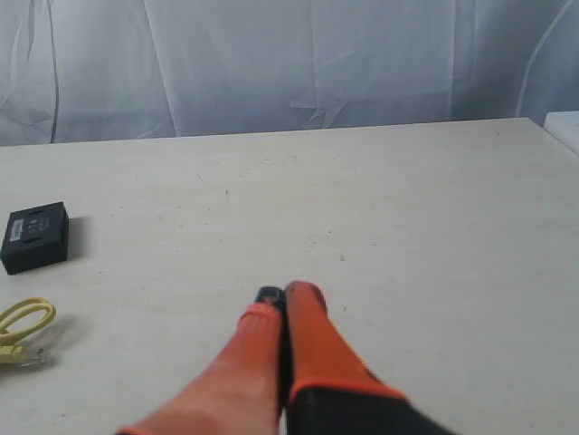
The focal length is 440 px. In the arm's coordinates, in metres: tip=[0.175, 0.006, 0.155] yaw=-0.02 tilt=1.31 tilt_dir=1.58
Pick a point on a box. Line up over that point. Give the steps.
Box: at (36, 236)
Going straight down, the gripper lands: below the image
Error right in the image ≈ -0.259 m
Error up in the image ≈ 0.263 m
Image right, in the arm's axes = (cos(yaw), sin(yaw)) = (cos(-0.02), sin(-0.02)) = (1.000, -0.020)
Image up, in the arm's axes = (-sin(yaw), cos(yaw)) = (0.020, 1.000)
Move = error right × image right + error up × image up = -0.259 × (1.000, -0.020) + 0.263 × (0.020, 1.000) = (-0.254, 0.268) m
Goal = tip + move = (0.175, 0.006) + (-0.254, 0.268) = (-0.079, 0.274) m
Length of the move = √((-0.254)² + 0.268²) = 0.369 m
Lined up before moving (within 0.02 m)? 0.369 ≥ 0.02, so no
